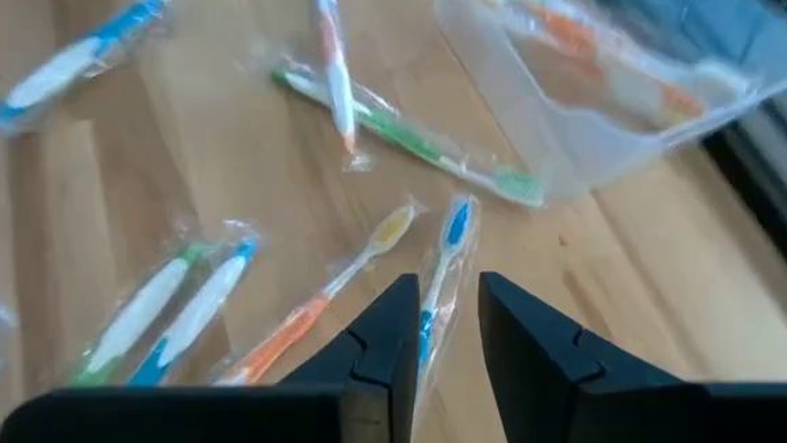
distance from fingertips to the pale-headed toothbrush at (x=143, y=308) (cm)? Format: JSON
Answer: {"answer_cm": 17.4}
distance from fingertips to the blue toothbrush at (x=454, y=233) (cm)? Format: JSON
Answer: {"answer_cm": 13.5}
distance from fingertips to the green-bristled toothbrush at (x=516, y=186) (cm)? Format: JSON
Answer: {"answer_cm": 16.2}
